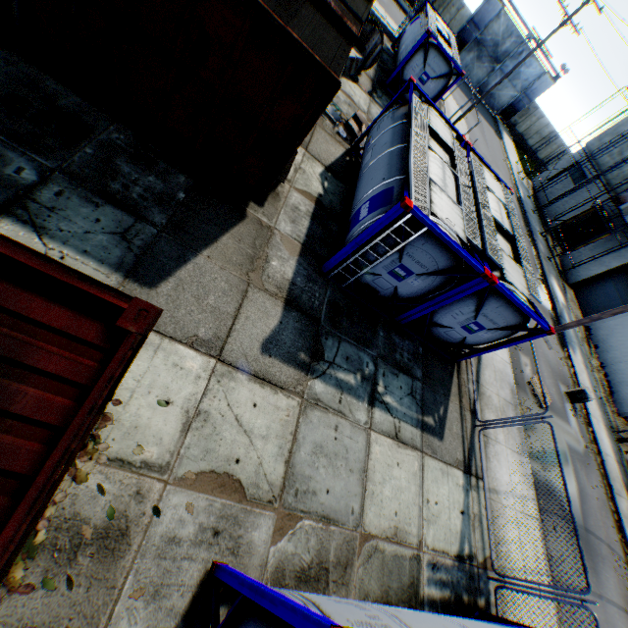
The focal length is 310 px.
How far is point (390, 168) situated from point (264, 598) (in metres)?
8.96

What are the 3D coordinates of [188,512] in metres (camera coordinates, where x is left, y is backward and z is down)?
(1.90, -4.77, 3.02)

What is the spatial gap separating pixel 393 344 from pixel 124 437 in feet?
22.9

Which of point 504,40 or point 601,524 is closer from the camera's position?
point 601,524

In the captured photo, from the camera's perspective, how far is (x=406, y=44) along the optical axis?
17984 mm

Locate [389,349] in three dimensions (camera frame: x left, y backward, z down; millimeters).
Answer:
(-2159, -9031, 1030)

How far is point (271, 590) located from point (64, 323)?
355 centimetres

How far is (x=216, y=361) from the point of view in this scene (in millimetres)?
5926

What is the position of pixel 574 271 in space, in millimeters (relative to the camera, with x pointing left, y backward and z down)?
(-21313, -25688, -3492)

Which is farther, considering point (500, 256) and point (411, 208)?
point (500, 256)

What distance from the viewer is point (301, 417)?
6.53 meters

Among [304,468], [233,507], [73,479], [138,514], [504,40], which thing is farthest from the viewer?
[504,40]

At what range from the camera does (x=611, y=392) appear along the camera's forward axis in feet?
65.7

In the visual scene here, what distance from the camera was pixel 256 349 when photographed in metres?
6.52

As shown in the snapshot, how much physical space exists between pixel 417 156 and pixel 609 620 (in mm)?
16433

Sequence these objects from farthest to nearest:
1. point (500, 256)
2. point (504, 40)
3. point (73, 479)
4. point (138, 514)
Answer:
point (504, 40), point (500, 256), point (138, 514), point (73, 479)

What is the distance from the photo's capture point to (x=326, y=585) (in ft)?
18.1

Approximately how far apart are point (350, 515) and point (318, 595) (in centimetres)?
238

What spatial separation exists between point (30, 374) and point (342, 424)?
19.5ft

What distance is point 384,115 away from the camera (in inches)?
429

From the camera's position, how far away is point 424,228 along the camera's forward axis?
6738 mm

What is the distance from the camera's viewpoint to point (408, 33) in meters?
19.0

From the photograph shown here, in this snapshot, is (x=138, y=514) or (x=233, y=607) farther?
(x=138, y=514)
